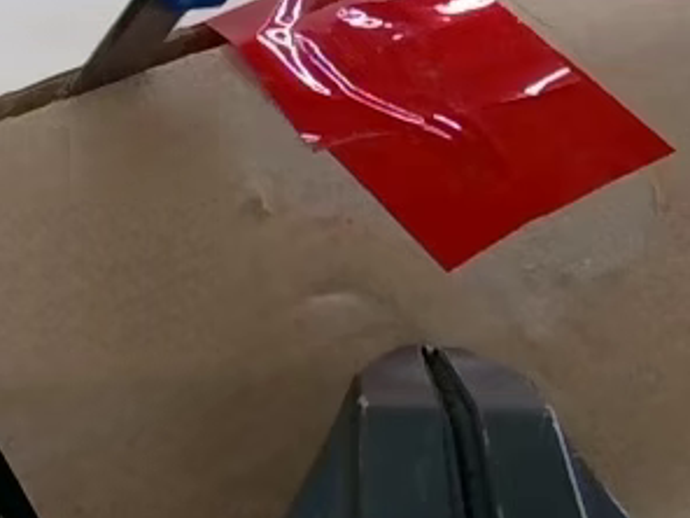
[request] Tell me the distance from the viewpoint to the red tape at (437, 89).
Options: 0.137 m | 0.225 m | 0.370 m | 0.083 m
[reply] 0.137 m
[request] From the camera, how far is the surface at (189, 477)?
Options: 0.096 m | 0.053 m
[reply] 0.096 m
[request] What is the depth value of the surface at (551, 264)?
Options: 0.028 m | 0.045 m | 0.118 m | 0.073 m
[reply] 0.118 m
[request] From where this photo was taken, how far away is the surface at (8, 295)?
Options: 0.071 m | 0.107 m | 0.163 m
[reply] 0.107 m
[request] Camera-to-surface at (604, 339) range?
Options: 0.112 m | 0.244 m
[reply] 0.112 m
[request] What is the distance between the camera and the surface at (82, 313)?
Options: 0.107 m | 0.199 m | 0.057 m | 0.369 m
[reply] 0.107 m
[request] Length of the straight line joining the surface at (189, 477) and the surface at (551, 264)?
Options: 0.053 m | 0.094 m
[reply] 0.053 m
